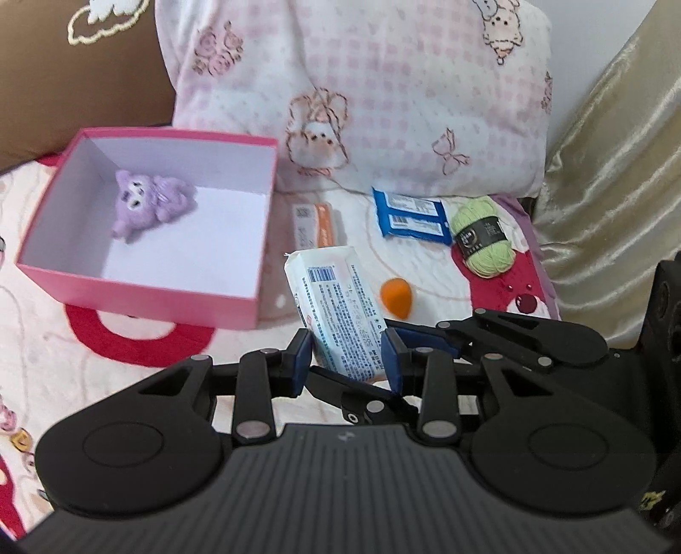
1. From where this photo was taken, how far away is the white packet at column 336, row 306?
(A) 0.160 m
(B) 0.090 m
(A) 0.160 m
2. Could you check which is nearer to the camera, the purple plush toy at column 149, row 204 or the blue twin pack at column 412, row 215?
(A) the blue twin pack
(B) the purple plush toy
(B) the purple plush toy
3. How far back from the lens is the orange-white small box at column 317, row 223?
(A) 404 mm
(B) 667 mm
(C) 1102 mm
(A) 404 mm
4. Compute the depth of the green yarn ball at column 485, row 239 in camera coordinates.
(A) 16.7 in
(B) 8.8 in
(A) 16.7 in
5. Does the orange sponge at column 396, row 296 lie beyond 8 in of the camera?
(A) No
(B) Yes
(B) Yes
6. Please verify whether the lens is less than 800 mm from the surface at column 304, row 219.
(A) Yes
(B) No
(A) Yes
